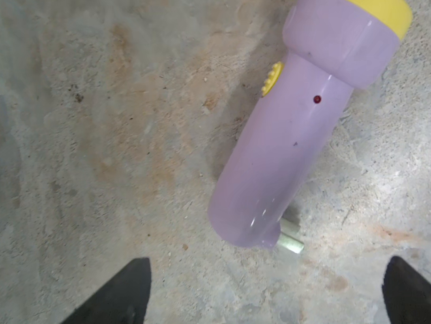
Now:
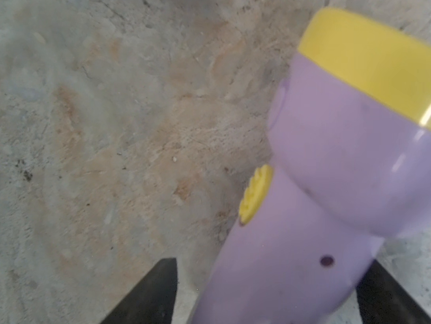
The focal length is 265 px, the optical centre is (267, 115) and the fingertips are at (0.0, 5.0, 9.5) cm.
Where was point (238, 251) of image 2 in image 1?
[263, 106]
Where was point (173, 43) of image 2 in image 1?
out of view
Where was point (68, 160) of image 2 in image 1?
[118, 83]
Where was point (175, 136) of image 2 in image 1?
[207, 62]
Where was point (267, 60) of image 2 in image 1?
[276, 7]
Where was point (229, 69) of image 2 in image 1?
[250, 13]
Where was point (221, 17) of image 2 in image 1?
out of view
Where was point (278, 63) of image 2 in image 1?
[282, 10]
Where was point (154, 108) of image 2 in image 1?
[192, 41]
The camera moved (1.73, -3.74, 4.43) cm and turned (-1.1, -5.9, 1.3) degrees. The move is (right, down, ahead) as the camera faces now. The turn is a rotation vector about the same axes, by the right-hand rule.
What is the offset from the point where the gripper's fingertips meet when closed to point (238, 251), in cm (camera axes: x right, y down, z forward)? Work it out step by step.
Same point in image 1: (263, 106)
Lens distortion: small
With the camera's turn undone = (263, 106) rotated by (1.1, 5.9, -1.3) degrees = (290, 101)
Shift in y = 101 - 251 = -150 px
Pixels from centre = 101 - 115 = -14 px
Depth = (focal length · move down - pixels from centre · move ahead) / shift = (265 · (-3.74) - (-14) · 4.43) / (-150) = (-991.1 - (-62.02)) / (-150) = -929.08 / (-150) = 6.2 cm
Right of the camera ≈ -0.7 cm
Down from the camera ≈ 2.9 cm
From the fingertips = (right, down, depth) - fingertips = (-0.7, 2.9, 6.2) - (0.0, 5.0, 9.5) = (-0.7, -2.1, -3.3) cm
Between the fingers? no
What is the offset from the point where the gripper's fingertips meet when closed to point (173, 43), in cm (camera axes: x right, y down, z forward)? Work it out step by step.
Same point in image 1: out of view, so can't triangulate
Estimated depth ≈ 9.7 cm
Right of the camera = (x - centre x) · depth / focal length = (173 - 267) · 9.7 / 265 = -3.4 cm
Down from the camera = (y - centre y) · depth / focal length = (43 - 115) · 9.7 / 265 = -2.6 cm
From the fingertips = (right, down, depth) - fingertips = (-3.4, -2.6, 9.7) - (0.0, 5.0, 9.5) = (-3.4, -7.6, 0.2) cm
Between the fingers? no
